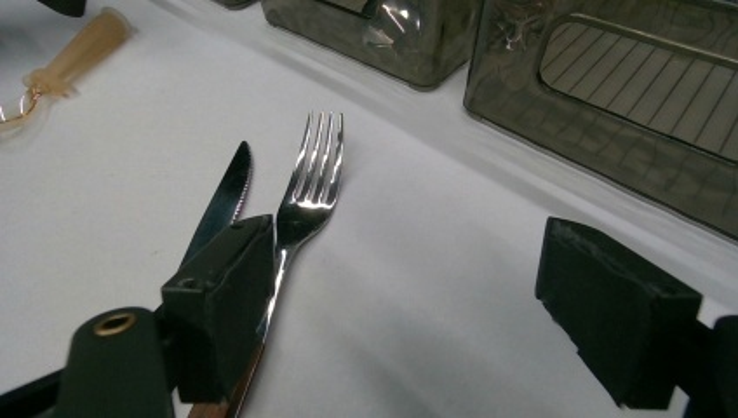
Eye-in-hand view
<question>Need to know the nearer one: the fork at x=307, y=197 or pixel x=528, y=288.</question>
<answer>pixel x=528, y=288</answer>
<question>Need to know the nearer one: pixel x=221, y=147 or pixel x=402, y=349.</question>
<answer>pixel x=402, y=349</answer>
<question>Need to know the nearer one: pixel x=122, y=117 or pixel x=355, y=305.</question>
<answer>pixel x=355, y=305</answer>
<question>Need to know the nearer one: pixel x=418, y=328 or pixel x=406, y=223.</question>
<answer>pixel x=418, y=328</answer>
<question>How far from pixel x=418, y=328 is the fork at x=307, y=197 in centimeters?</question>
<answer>7.6cm</answer>
